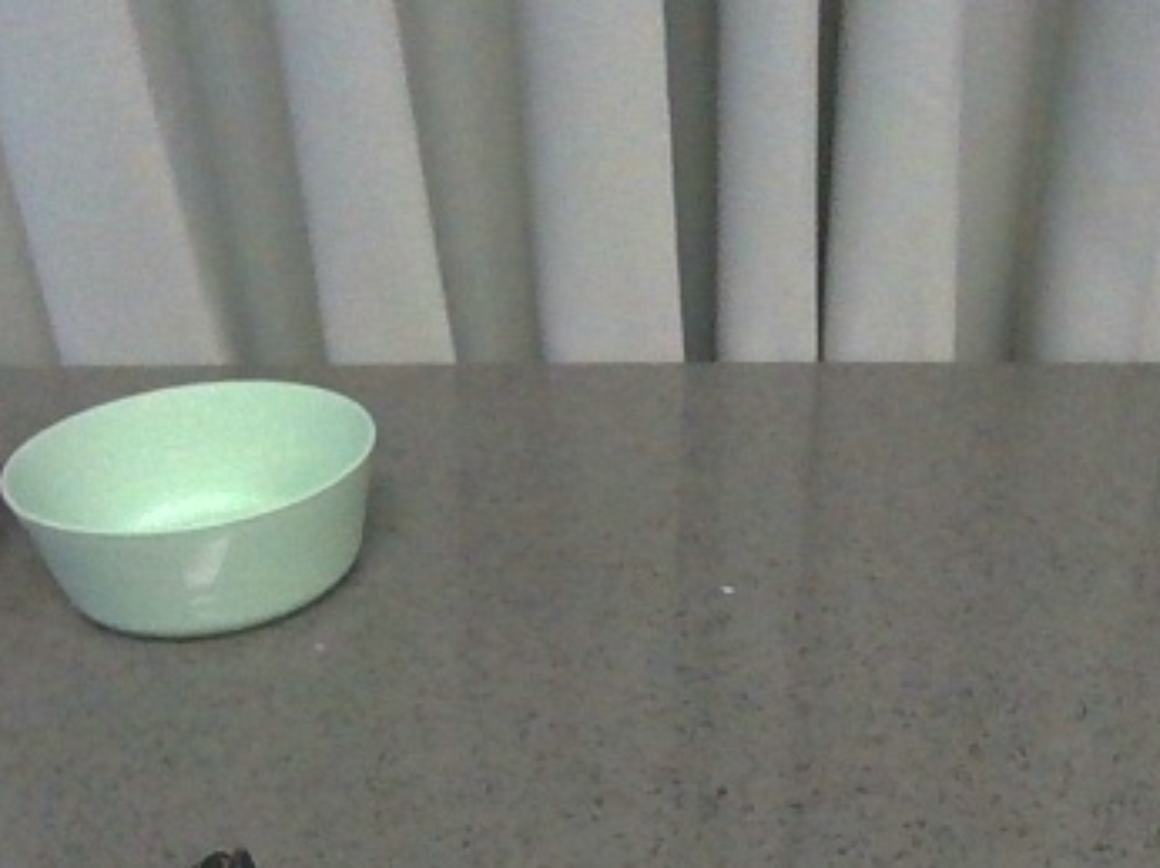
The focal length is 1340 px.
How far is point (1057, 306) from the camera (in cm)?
62.2
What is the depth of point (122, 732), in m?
0.381
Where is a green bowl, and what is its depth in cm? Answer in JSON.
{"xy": [222, 480], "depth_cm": 49.3}
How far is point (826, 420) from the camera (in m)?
0.568
